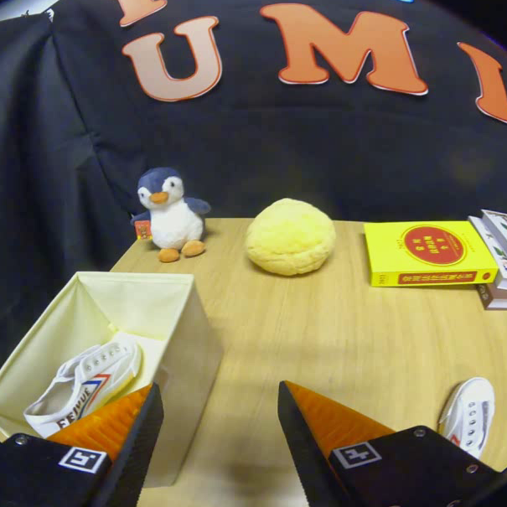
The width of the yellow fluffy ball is 155 millimeters.
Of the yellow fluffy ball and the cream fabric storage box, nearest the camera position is the cream fabric storage box.
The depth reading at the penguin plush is 559 millimeters.
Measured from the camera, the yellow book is 384 millimeters away.
